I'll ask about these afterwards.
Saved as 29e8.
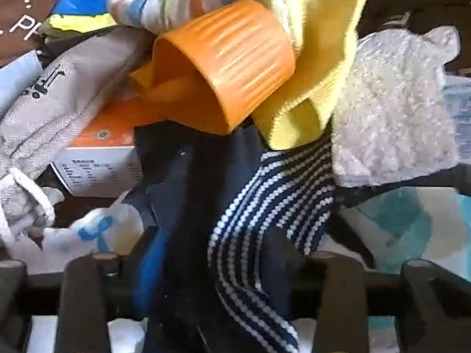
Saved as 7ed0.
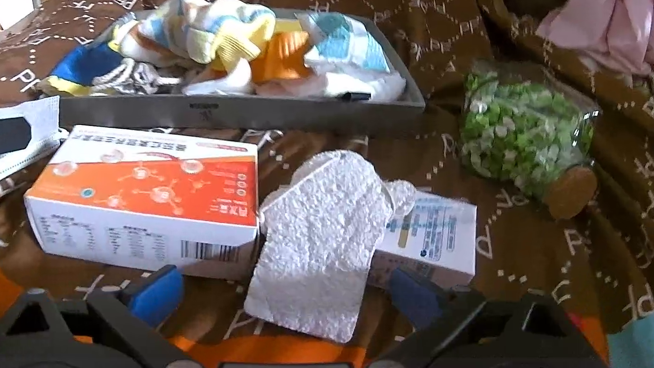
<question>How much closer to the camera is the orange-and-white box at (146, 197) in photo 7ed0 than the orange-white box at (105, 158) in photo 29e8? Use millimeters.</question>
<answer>67 millimetres</answer>
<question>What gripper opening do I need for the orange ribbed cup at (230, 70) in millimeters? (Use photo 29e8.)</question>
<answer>43 millimetres</answer>
